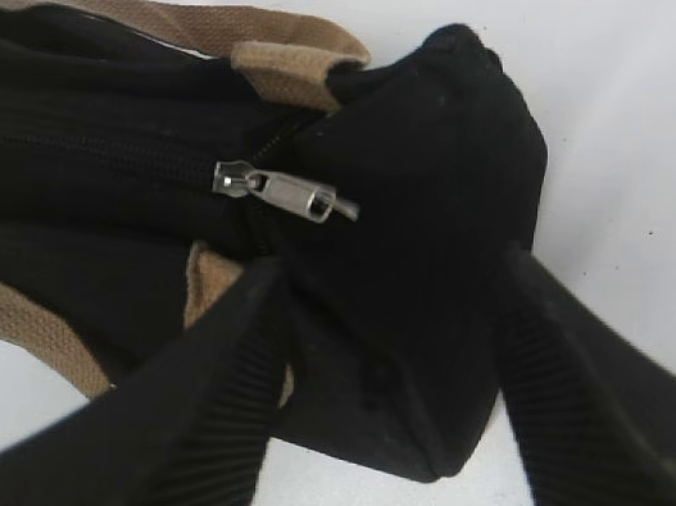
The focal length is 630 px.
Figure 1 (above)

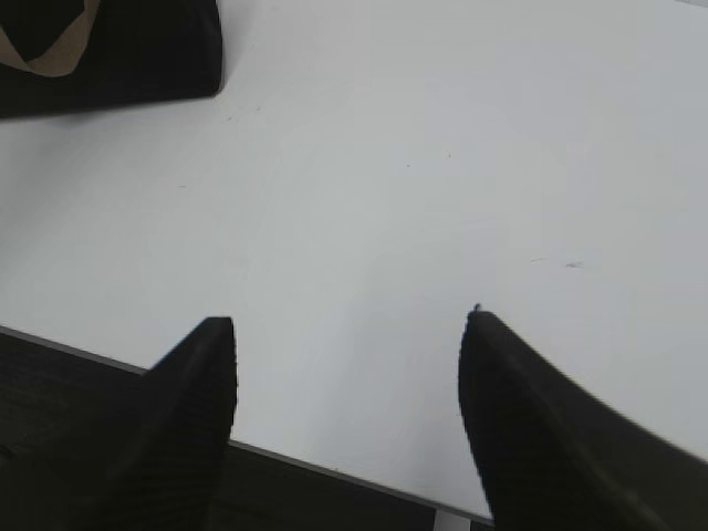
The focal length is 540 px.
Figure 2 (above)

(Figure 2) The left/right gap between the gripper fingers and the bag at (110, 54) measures 17.1 centimeters left.
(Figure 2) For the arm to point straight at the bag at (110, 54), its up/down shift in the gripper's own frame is 3.4 centimeters up.
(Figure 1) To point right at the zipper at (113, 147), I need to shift 7.1 centimeters left and 1.2 centimeters up.
